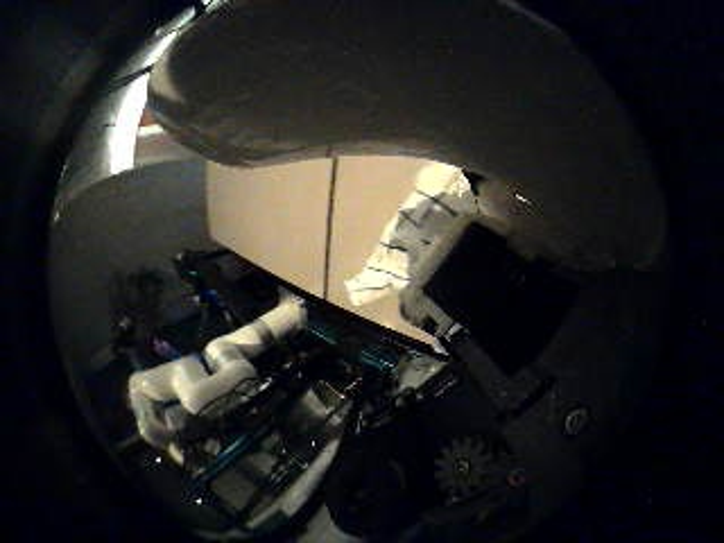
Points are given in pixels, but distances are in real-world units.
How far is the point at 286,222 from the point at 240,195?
0.944 ft

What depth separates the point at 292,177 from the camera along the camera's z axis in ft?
1.186

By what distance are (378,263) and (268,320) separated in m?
0.402

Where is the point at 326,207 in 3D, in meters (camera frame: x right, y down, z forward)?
(-0.070, -0.126, 0.335)

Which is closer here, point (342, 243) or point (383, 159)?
point (383, 159)

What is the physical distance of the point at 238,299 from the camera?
0.611 m

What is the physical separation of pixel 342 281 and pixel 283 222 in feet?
0.732

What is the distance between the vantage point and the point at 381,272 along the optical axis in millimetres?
289

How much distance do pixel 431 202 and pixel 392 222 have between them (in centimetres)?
7.4

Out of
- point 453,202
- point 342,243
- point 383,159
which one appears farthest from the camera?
point 342,243

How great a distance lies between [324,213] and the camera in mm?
343

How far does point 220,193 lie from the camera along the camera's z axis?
592 mm

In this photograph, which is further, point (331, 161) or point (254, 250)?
point (254, 250)

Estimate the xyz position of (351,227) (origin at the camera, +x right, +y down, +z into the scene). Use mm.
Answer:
(-17, -79, 323)

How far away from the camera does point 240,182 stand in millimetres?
485

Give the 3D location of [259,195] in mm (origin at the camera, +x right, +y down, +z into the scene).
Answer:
(-308, -220, 444)

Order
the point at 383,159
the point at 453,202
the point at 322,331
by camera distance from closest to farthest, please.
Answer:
the point at 453,202 → the point at 383,159 → the point at 322,331

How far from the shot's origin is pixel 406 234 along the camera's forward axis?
240 mm

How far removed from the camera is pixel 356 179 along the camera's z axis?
0.953 feet

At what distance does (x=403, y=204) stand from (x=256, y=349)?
1.699 feet

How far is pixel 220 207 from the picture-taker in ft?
2.018

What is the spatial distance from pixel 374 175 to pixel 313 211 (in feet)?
0.515

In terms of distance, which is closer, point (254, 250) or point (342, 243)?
point (342, 243)
